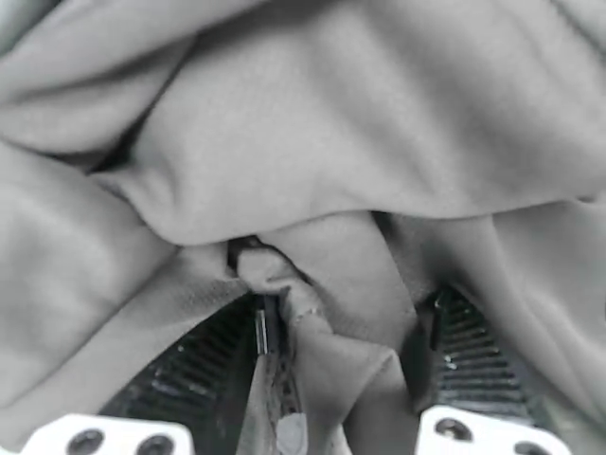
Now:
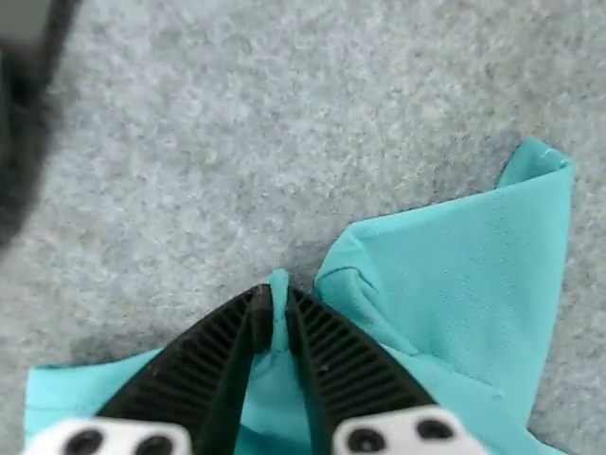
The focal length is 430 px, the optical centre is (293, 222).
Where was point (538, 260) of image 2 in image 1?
out of view
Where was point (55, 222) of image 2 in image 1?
out of view
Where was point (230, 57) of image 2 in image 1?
out of view
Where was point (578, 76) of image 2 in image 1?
out of view
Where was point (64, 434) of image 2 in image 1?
on the gripper
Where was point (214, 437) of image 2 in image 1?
on the gripper
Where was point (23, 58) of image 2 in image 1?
out of view
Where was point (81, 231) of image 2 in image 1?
out of view
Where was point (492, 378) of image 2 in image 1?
out of view
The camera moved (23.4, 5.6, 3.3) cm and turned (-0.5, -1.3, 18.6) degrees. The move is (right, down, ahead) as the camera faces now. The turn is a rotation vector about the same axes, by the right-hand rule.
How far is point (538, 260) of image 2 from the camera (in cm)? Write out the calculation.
Same point in image 1: out of view, so can't triangulate
Depth: about 12.9 cm
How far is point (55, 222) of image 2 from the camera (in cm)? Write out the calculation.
Same point in image 1: out of view, so can't triangulate
Depth: about 12.2 cm
